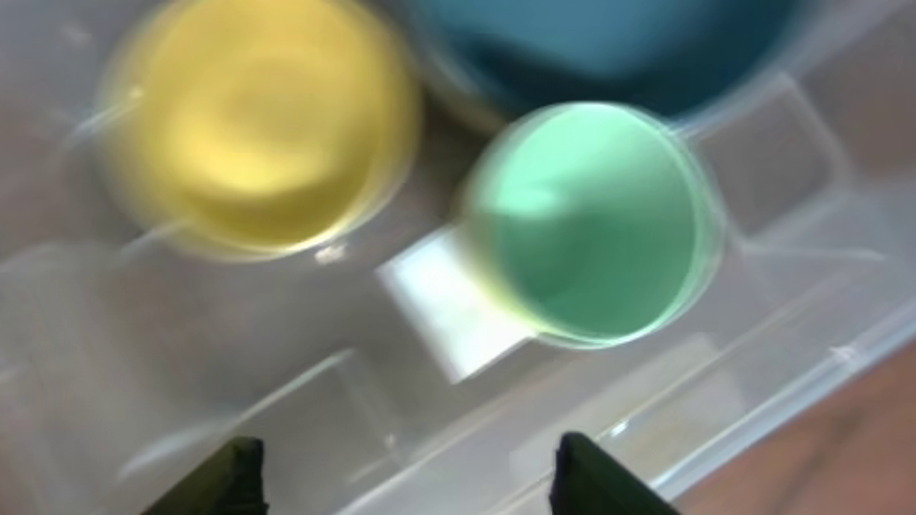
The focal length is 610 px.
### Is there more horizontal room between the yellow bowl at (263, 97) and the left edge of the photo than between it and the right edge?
no

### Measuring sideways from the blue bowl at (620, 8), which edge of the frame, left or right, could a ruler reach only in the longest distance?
left

